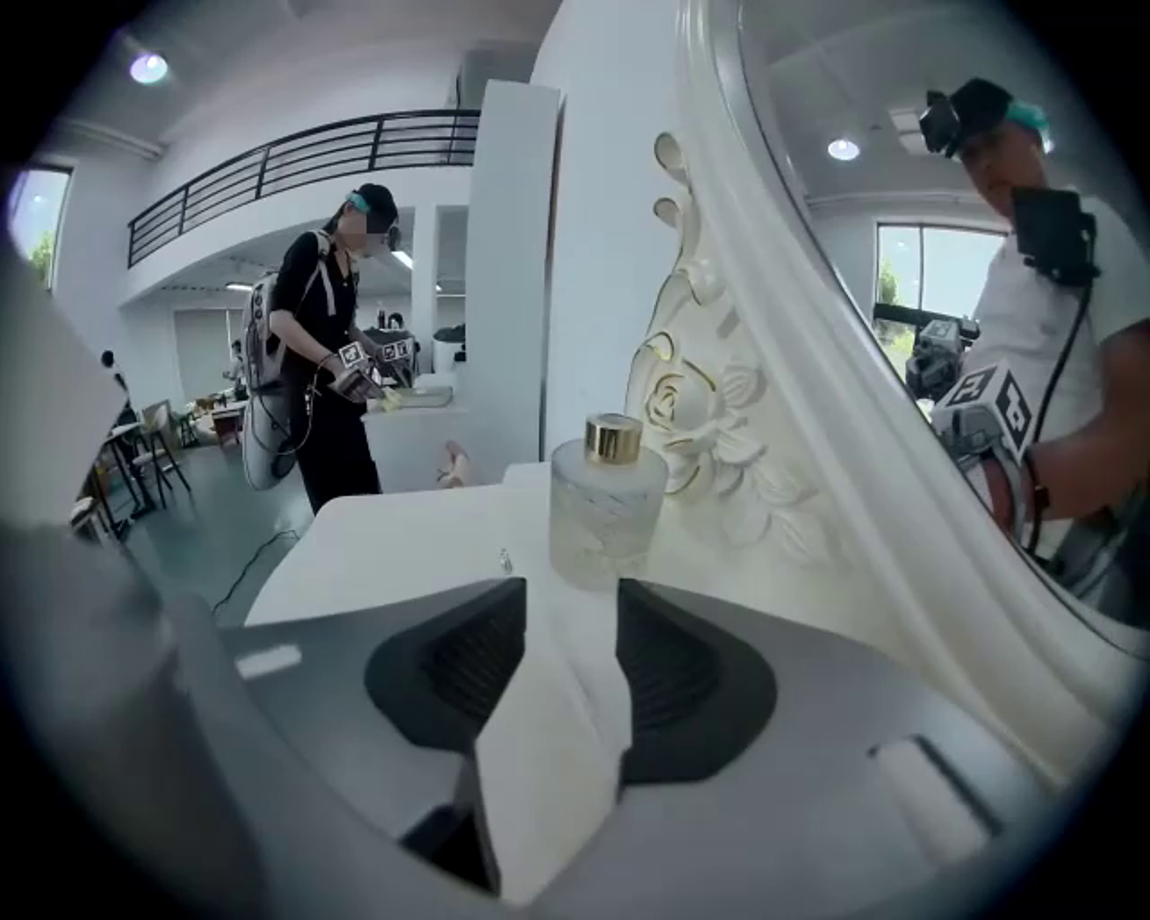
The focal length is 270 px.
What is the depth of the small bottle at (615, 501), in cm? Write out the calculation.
Actual size ≈ 6.6 cm
Edges: (552, 499), (660, 503)
Apparent size = √((660 - 552)² + (503 - 499)²) = 108 px
Distance = focal length · actual size / apparent size = 270 · 6.6 / 108 = 16.5 cm
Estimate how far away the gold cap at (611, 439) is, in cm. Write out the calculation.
Actual size ≈ 3.2 cm
Edges: (584, 439), (640, 439)
Apparent size = 640 - 584 = 56 px
Distance = focal length · actual size / apparent size = 270 · 3.2 / 56 = 15.4 cm
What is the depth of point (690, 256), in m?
0.183
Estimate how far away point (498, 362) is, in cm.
90.0
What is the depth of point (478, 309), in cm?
81.4
